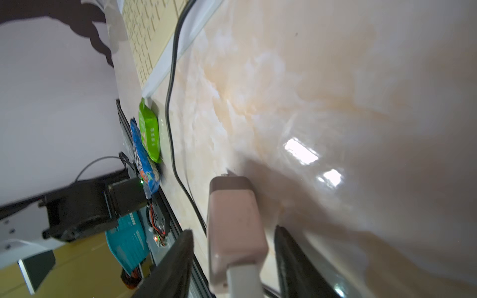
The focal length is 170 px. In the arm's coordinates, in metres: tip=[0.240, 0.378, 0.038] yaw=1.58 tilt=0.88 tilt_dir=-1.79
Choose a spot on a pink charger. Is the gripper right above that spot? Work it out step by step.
Pink charger: pixel (236, 232)
Going straight down, the gripper lands at: (263, 217)
Offset right in the image ~ 0.011 m, after correcting for the viewing angle (in raw pixels, the point is left of the landing spot)
Offset up in the image ~ 0.017 m, after correcting for the viewing angle (in raw pixels, the point is below the landing spot)
Image right, in the arm's axes = (cos(yaw), sin(yaw)) = (cos(1.58), sin(1.58)) = (-0.009, 1.000)
Image up, in the arm's axes = (-sin(yaw), cos(yaw)) = (-1.000, -0.009)
Move = offset right * image right + offset up * image up = 0.011 * (-0.009, 1.000) + 0.017 * (-1.000, -0.009) = (-0.017, 0.011) m
Target = tip + move = (0.240, 0.378) + (-0.017, 0.011) = (0.223, 0.389) m
Distance to move = sqrt((-0.017)**2 + 0.011**2) = 0.02025 m
Lined up (within 0.02 m)? 0.02025 >= 0.02, so no
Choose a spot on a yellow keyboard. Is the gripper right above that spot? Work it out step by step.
Yellow keyboard: pixel (149, 17)
Going straight down, the gripper lands at: (263, 217)
Offset right in the image ~ -0.151 m
Offset up in the image ~ 0.144 m
Image right, in the arm's axes = (cos(yaw), sin(yaw)) = (cos(1.58), sin(1.58)) = (-0.009, 1.000)
Image up, in the arm's axes = (-sin(yaw), cos(yaw)) = (-1.000, -0.009)
Move = offset right * image right + offset up * image up = -0.151 * (-0.009, 1.000) + 0.144 * (-1.000, -0.009) = (-0.143, -0.152) m
Target = tip + move = (0.240, 0.378) + (-0.143, -0.152) = (0.097, 0.226) m
Distance to move = sqrt((-0.143)**2 + (-0.152)**2) = 0.209 m
Lined up (within 0.02 m)? 0.209 >= 0.02, so no
